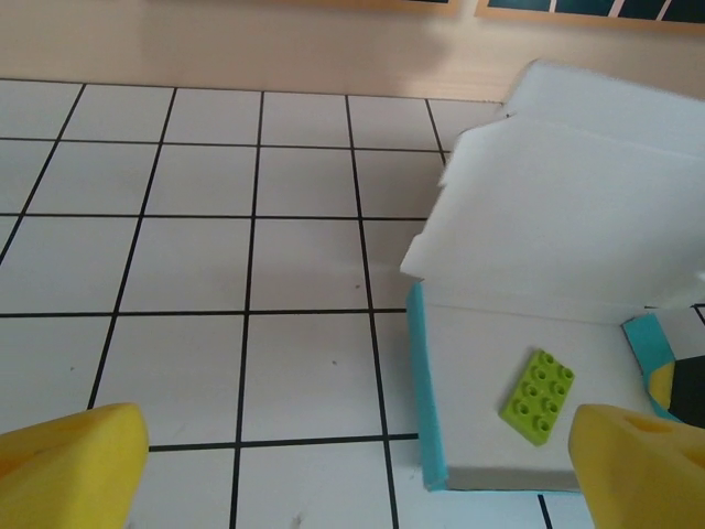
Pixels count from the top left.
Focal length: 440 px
Input: Distance of pixel x=433, y=234 relative to pixel x=534, y=198 (inches)? Tell me briefly.
Output: It comes to 2.5 inches.
Input: Which is at less depth: pixel x=433, y=234 or pixel x=46, y=39? Tell me briefly.
Output: It looks like pixel x=433, y=234 is nearer.
Input: Could you estimate how far pixel x=684, y=78 is from the camera (inches)? Tell me briefly.
Output: Close to 21.3 inches.
Input: Can you tell how far pixel x=232, y=136 is from the camera (inches)? Tell me briefly.
Output: I'd estimate 18.3 inches.
